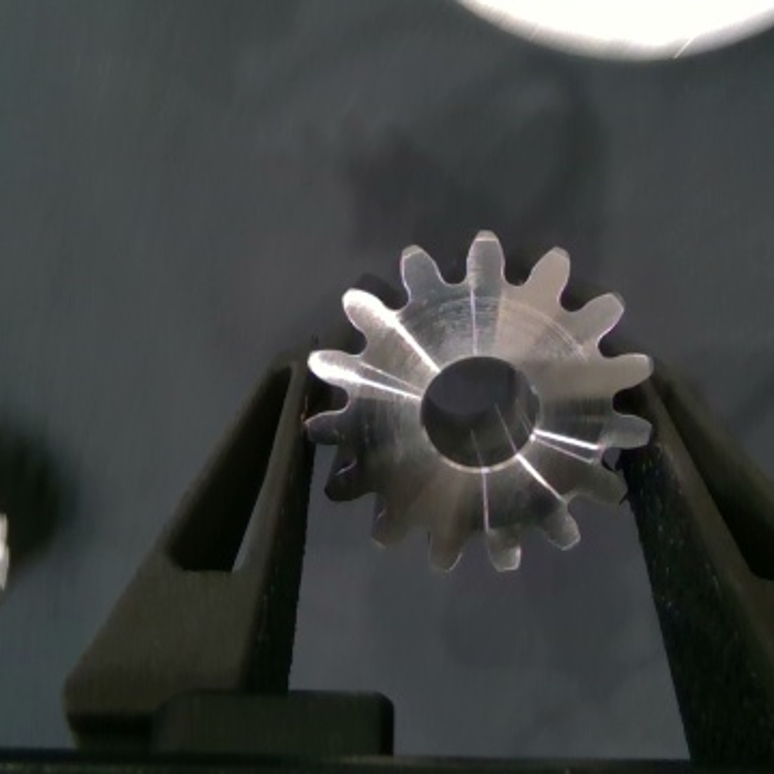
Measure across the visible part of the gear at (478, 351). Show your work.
Actual size: about 4.3 cm
Edges: (473, 531), (483, 232)
Size in the image = sqrt((483 - 473)^2 + (531 - 232)^2) = 299 px
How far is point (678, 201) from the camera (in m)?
0.167
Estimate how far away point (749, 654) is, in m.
0.071
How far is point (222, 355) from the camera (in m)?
0.181
